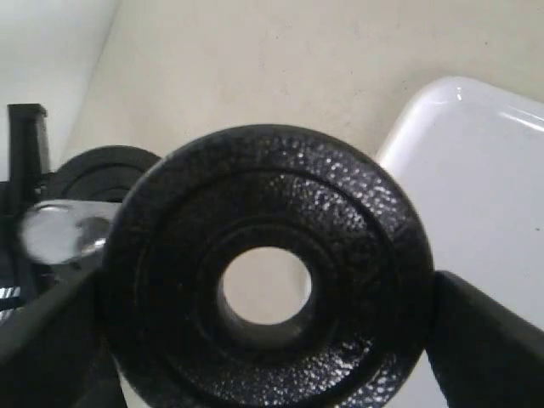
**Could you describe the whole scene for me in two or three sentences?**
A glossy black ring-shaped disc fills much of the view, held between two dark, blurry gripper fingers. Behind it is a pale beige surface with a white, round-cornered tray-like object on the right. On the left, another round black object is partly hidden near a silver metal piece and some black parts.

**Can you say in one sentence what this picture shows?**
A shiny black disc with a round hole in its center is held between dark gripper fingers above a pale surface, next to a white tray-like object.

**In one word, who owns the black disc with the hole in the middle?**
Unknown

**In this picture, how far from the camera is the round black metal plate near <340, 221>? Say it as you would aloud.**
Nine centimetres.

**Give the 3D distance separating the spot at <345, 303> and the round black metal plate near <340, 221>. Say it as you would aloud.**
Two centimetres.

